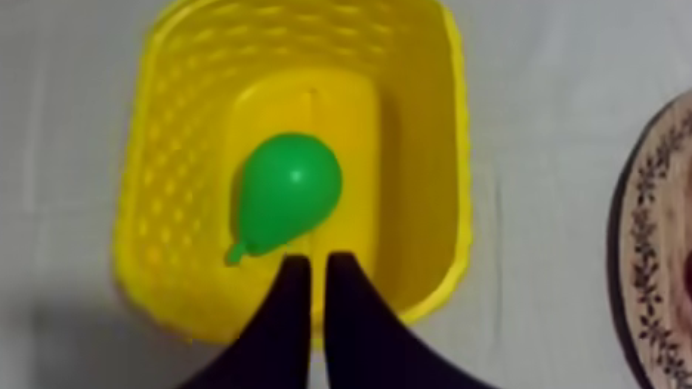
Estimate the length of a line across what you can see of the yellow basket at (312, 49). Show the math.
Actual span: about 19.4 cm
Edges: (125, 159), (468, 147)
Span in the image = sqrt((468 - 125)^2 + (159 - 147)^2) = 343 px
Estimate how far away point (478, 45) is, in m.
0.459
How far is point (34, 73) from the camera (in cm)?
49.0
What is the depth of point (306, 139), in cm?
38.7
